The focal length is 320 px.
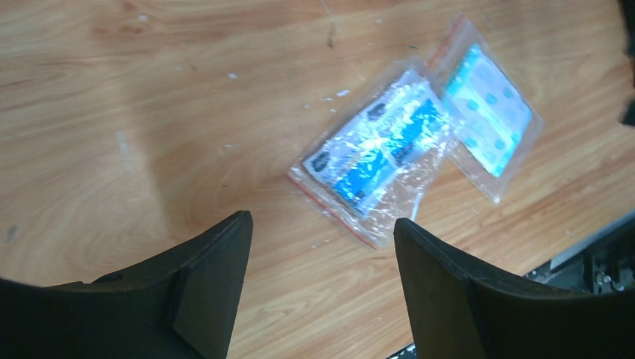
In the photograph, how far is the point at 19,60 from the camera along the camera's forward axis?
148mm

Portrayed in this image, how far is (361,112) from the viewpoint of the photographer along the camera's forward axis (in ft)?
0.70

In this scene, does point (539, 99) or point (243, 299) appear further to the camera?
point (539, 99)

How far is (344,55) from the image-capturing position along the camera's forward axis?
209 millimetres

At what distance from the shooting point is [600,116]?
0.32 metres

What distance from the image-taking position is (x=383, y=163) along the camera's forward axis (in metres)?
0.22

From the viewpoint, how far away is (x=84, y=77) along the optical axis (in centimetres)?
15.8

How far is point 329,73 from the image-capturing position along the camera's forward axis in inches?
8.13

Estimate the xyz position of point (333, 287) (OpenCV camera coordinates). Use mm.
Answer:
(7, 75, 231)

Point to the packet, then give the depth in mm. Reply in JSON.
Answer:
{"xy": [378, 153], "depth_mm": 218}

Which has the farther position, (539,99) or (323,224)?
(539,99)

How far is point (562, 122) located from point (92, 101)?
0.37 metres

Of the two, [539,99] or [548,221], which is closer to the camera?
[539,99]

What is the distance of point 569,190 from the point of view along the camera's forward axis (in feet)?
1.05

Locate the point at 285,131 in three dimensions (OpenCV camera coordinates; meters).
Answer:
(-0.023, -0.032, 0.201)

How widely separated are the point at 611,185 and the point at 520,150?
16.0 centimetres

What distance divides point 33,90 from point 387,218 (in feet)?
0.69

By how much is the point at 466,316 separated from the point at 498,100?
23.2 centimetres
